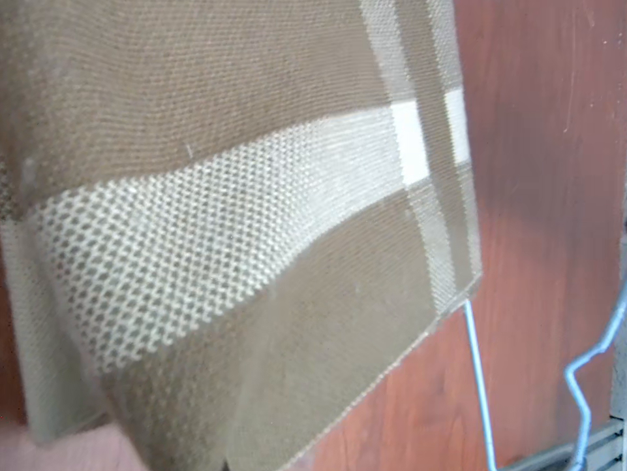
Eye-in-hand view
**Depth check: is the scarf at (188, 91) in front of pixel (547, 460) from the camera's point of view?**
yep

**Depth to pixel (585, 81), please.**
Seen from the camera, pixel (585, 81) lies at a depth of 0.519 meters.

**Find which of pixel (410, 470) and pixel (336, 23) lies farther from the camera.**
Of pixel (410, 470) and pixel (336, 23), the one farther from the camera is pixel (410, 470).

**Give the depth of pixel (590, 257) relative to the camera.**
From the lens, pixel (590, 257) is about 0.559 meters away.

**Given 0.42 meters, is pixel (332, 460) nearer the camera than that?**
yep

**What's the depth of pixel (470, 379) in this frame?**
Pixel (470, 379) is at a depth of 0.336 meters.

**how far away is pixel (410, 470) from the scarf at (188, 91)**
Measured in 3D, the distance from the scarf at (188, 91) to pixel (410, 470) is 0.250 meters.

